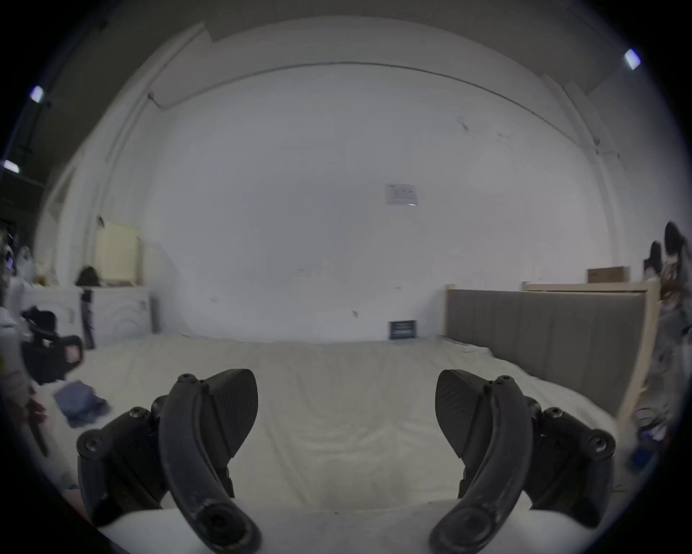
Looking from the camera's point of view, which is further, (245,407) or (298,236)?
(298,236)

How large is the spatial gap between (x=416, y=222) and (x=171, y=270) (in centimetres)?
189.1

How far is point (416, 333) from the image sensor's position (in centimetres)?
126.9

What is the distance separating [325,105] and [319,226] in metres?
1.120

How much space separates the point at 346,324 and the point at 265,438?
932 millimetres

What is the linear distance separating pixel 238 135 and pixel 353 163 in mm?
1040

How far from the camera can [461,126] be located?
135.5 centimetres

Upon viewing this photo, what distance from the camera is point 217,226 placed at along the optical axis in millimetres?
1268

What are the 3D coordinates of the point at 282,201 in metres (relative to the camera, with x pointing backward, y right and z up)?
(-1.287, -0.429, 0.516)

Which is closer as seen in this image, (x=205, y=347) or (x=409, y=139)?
(x=205, y=347)

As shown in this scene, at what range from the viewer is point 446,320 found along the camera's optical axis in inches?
45.90

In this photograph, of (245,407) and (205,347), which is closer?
(245,407)

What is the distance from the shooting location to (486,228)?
1.317 metres

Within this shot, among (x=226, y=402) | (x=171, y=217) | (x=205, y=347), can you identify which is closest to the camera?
(x=226, y=402)

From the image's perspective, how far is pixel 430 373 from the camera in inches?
26.41

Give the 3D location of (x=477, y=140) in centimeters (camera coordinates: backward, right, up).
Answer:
(-135.2, 121.5, 125.5)

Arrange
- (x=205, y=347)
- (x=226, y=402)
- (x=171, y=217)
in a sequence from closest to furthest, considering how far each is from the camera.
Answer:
(x=226, y=402) → (x=205, y=347) → (x=171, y=217)

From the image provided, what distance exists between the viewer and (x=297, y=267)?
4.165 feet

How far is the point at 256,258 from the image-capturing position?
1.265m

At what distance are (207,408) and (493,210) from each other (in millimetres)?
1878

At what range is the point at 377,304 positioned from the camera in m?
1.273

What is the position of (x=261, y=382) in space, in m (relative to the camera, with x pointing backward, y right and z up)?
(-0.631, -0.299, -0.375)

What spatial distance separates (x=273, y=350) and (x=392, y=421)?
75.9 cm
